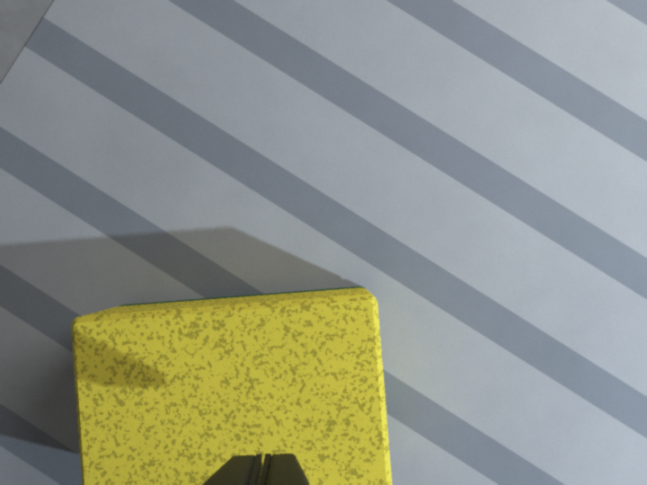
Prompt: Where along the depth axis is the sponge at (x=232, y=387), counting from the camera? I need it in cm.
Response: Roughly 17.0 cm.

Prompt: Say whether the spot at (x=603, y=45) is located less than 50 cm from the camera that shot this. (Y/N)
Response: Y

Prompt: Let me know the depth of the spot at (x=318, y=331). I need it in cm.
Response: Somewhere near 17.0 cm.

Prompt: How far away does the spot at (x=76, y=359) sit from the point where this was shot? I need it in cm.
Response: Roughly 17.0 cm.

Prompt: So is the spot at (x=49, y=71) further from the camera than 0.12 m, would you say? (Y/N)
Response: Y

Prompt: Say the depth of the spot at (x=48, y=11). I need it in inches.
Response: About 8.4 in.

